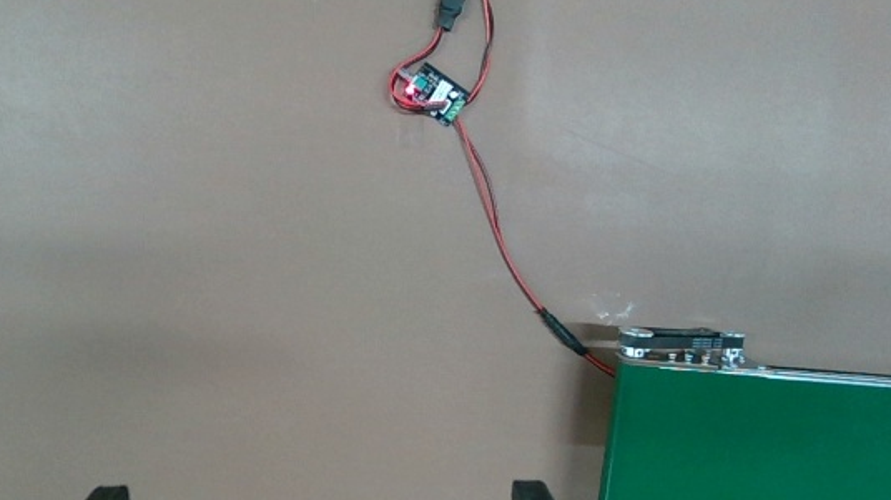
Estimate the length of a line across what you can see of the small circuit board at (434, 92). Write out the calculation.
Actual size ≈ 5.2 cm
Opposite edges: (411, 76), (460, 111)
Apparent size = √((460 - 411)² + (111 - 76)²) = 60 px
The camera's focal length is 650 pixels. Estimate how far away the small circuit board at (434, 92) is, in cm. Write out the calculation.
Distance from the camera = focal length · actual size / apparent size = 650 · 5.2 / 60 = 56.3 cm
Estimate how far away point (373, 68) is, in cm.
56.5
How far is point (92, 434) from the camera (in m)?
0.600
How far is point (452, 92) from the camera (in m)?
0.557
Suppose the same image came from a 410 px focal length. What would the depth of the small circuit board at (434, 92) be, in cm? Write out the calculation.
Distance from the camera = focal length · actual size / apparent size = 410 · 5.2 / 60 = 35.5 cm
